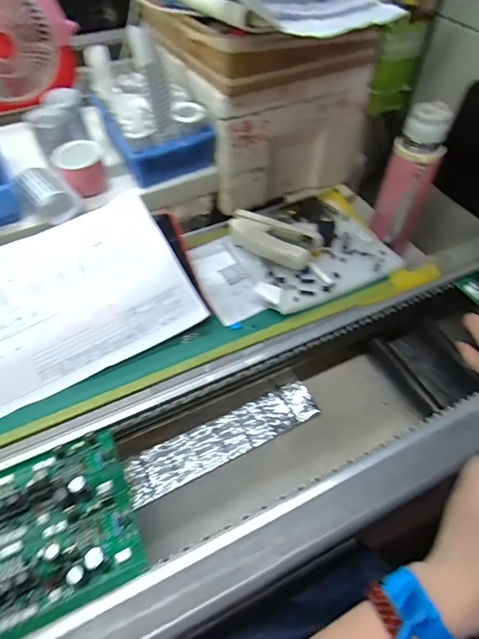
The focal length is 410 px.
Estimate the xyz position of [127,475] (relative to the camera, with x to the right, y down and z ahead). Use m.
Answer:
(-0.132, 0.182, 0.480)

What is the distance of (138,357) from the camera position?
0.456 m

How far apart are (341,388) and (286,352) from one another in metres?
0.142

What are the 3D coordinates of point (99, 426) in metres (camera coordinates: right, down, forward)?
(-0.143, 0.109, 0.415)

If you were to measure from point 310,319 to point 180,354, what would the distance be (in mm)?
158

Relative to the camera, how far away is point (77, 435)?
408mm

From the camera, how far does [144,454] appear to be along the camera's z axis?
0.496 metres

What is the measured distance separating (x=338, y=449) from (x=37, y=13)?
0.837m

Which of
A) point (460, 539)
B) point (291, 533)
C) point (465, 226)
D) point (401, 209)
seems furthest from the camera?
point (465, 226)

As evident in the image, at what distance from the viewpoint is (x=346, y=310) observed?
503 millimetres

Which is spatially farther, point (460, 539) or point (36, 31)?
point (36, 31)

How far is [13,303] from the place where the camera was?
468 millimetres

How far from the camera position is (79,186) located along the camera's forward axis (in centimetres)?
54.1

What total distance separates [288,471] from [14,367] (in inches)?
13.39

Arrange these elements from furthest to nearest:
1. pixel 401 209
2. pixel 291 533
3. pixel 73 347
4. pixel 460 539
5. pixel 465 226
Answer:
pixel 465 226 > pixel 401 209 > pixel 73 347 > pixel 291 533 > pixel 460 539

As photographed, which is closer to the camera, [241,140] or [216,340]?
[216,340]

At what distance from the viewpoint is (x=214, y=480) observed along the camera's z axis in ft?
1.601

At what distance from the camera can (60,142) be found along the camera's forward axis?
55.2 centimetres

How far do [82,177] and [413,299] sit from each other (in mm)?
471

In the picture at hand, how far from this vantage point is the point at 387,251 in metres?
0.544

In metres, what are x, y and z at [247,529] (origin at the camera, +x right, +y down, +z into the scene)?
(0.006, 0.177, 0.354)

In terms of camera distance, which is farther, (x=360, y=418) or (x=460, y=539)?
(x=360, y=418)

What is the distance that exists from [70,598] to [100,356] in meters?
0.219
